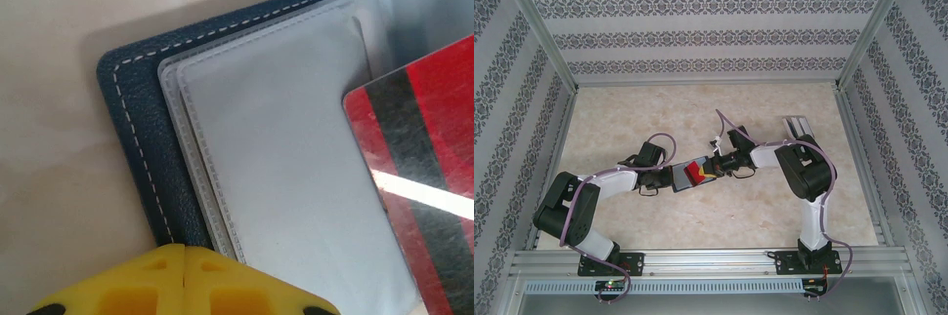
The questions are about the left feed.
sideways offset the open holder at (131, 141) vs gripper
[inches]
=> 0.5 inches to the left
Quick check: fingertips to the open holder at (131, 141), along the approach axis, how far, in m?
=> approximately 0.008 metres
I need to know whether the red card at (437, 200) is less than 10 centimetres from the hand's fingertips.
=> yes
